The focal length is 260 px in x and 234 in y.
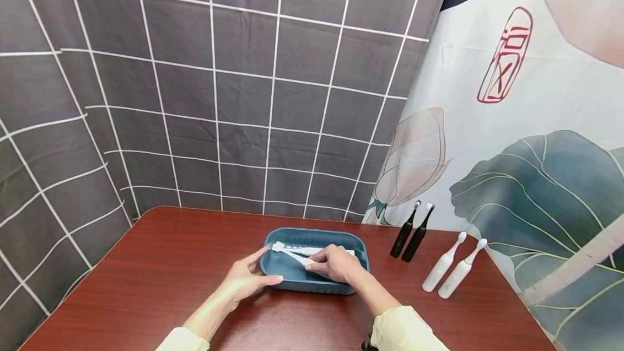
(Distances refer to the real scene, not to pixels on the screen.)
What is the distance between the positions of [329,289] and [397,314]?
0.608 feet

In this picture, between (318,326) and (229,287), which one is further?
(318,326)

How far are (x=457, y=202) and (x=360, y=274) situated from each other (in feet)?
1.414

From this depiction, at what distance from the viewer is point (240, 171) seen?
0.700 m

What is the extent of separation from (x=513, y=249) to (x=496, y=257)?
0.049 meters

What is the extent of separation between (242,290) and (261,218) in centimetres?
33.3

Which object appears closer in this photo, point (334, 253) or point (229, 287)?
point (229, 287)

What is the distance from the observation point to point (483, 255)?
72.1cm

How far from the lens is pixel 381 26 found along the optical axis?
509 millimetres

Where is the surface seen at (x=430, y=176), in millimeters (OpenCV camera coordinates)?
(318, 3, 694)

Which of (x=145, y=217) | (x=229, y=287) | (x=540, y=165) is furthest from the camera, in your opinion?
(x=145, y=217)

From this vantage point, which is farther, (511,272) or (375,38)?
(511,272)

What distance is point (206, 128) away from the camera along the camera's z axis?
62.5 centimetres

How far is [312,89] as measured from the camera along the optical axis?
58.5 cm

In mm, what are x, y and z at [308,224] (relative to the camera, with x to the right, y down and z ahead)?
(-11, 171, 809)

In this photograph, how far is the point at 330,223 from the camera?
0.802 metres

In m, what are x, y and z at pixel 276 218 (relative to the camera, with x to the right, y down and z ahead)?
(-0.110, 0.147, 0.790)

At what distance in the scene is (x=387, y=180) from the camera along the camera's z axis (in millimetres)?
732

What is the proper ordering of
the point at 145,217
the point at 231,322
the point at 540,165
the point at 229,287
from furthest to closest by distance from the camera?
the point at 145,217 → the point at 540,165 → the point at 231,322 → the point at 229,287

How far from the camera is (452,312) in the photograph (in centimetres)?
56.7

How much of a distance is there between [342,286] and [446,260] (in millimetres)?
231

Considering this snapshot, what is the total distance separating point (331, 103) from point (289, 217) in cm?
39.5

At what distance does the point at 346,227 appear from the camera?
31.42 inches
